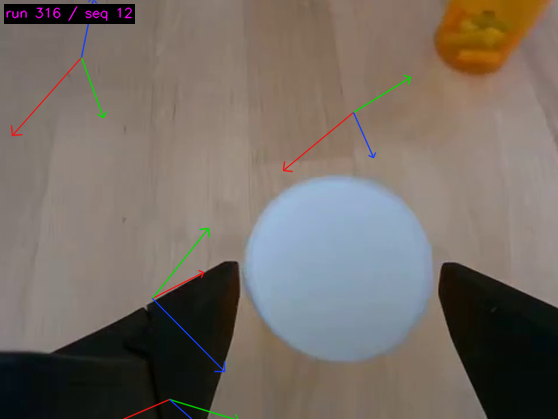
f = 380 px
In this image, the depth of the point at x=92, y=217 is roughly 16.7 cm.
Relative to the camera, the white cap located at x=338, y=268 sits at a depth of 9.2 cm.
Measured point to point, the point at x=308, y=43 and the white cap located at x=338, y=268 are 14.5 cm apart.
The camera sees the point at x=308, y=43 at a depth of 19.6 cm.
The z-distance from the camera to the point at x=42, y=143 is 18.2 cm.
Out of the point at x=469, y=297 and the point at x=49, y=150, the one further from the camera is the point at x=49, y=150.
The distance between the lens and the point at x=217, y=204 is 16.7 cm.
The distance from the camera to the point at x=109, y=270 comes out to 15.8 cm.
